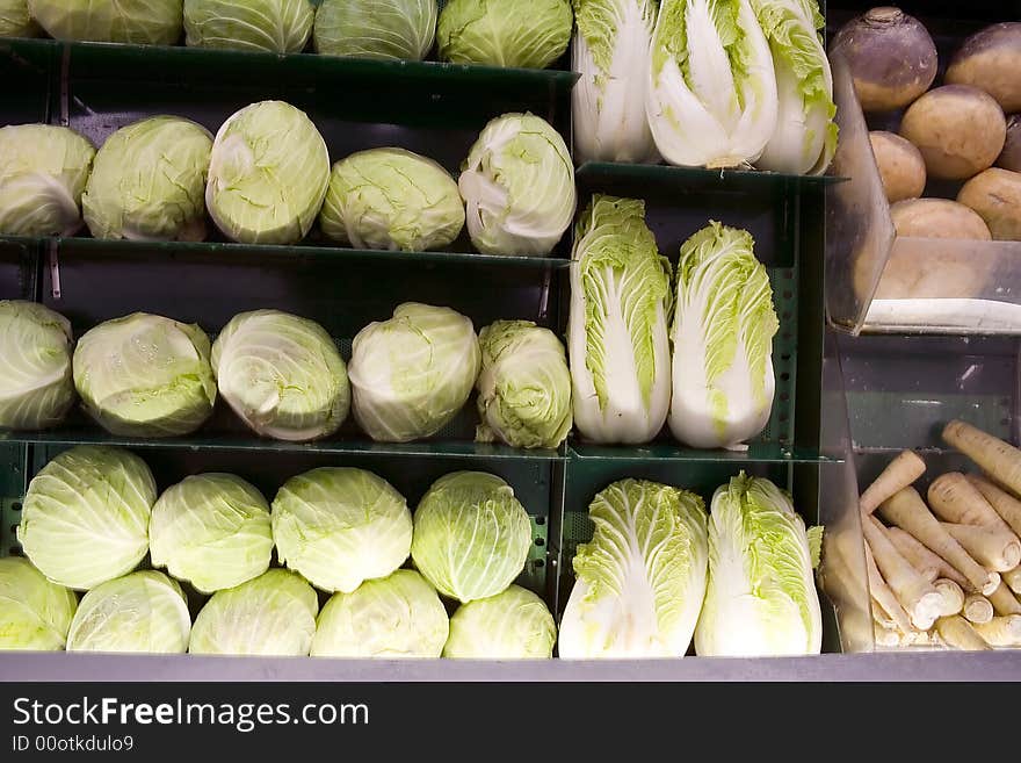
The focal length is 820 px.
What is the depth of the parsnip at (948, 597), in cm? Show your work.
Edges: (946, 578), (946, 617)
Real size ≈ 10.4 cm
Size in pixels = 617 - 578 = 39 px
Depth = focal length · real size / size in pixels = 820 · 10.4 / 39 = 218.7 cm
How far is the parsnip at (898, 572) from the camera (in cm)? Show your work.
Edges: (863, 513), (934, 622)
Real size ≈ 34.8 cm
Size in pixels = √((934 - 863)² + (622 - 513)²) = 130 px
Depth = focal length · real size / size in pixels = 820 · 34.8 / 130 = 219.5 cm
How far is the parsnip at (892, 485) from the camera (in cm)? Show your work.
Edges: (859, 505), (922, 458)
Real size ≈ 23.1 cm
Size in pixels = √((922 - 859)² + (505 - 458)²) = 79 px
Depth = focal length · real size / size in pixels = 820 · 23.1 / 79 = 239.8 cm
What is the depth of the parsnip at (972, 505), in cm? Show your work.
Edges: (929, 486), (1009, 528)
Real size ≈ 26.4 cm
Size in pixels = √((1009 - 929)² + (528 - 486)²) = 90 px
Depth = focal length · real size / size in pixels = 820 · 26.4 / 90 = 240.5 cm
